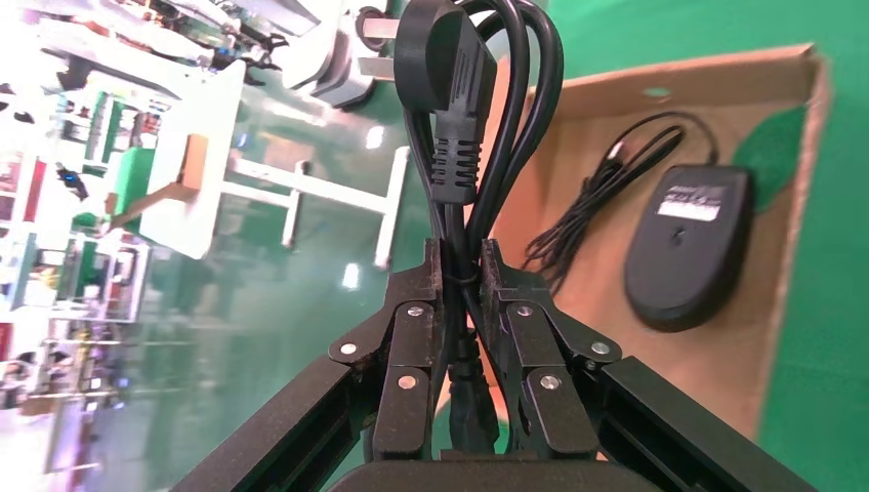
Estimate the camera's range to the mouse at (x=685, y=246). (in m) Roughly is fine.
The camera is 0.26m from the mouse at (x=685, y=246).
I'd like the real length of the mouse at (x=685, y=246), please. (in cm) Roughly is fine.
I make the mouse at (x=685, y=246) about 10cm.
